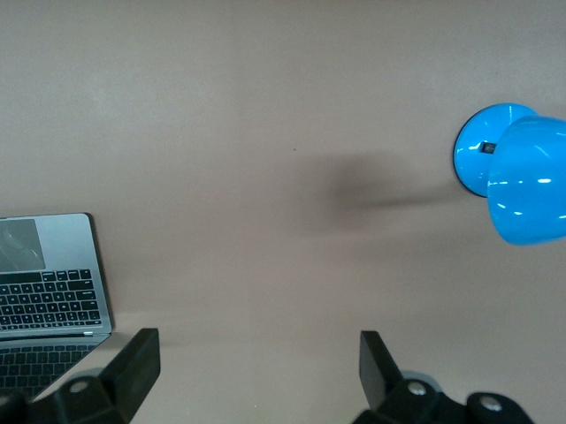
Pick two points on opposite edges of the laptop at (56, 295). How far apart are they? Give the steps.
Actual span ≈ 23.7 cm
Edge pixels: (56, 215), (56, 379)
Span in the image = 379 - 215 = 164 px
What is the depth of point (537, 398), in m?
0.622
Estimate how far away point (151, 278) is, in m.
0.559
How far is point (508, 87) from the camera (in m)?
0.498
